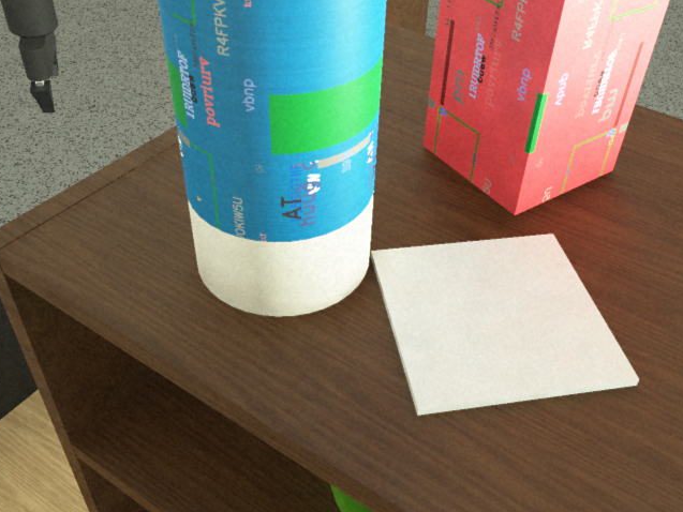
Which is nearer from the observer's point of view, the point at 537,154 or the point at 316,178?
the point at 316,178

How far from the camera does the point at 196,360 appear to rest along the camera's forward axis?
0.277m

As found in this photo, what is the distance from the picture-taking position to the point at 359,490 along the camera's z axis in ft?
0.794

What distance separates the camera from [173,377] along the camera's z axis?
11.09 inches

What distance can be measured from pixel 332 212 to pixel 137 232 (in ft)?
0.362

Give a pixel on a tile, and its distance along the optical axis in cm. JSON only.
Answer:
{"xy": [495, 324], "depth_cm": 28.9}

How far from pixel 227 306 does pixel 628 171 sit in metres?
0.225

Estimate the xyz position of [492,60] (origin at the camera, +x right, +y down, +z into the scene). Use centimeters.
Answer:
(6.8, -8.8, 32.1)

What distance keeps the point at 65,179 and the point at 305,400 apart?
8.615 feet

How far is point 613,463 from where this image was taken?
24.6cm

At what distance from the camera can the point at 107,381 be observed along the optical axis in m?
0.422

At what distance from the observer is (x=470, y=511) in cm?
23.2

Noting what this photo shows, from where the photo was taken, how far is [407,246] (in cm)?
32.9

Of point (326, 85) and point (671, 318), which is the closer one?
point (326, 85)

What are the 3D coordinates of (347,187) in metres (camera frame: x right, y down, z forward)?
(0.002, -0.025, 0.265)

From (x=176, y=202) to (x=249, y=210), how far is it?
101mm

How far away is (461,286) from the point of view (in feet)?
1.001

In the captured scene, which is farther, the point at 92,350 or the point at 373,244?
the point at 92,350
